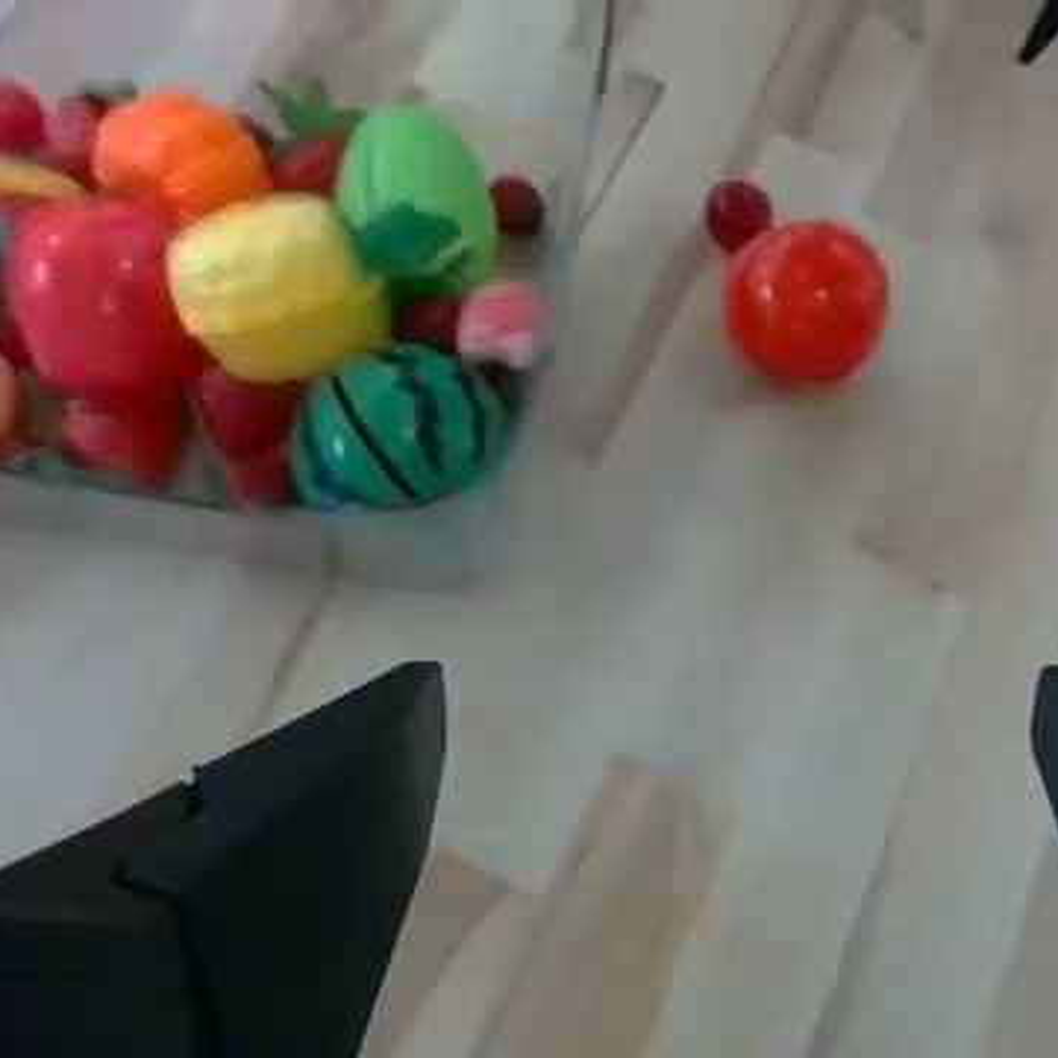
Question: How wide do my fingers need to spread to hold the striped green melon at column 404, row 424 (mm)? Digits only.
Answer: 57

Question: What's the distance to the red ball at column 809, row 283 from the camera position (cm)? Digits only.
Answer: 29.8

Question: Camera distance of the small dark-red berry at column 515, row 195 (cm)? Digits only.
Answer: 32.5

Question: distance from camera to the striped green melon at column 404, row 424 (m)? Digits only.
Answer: 0.250

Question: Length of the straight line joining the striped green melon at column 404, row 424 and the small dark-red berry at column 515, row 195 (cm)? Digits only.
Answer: 11.7

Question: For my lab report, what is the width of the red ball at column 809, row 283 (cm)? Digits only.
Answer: 5.2

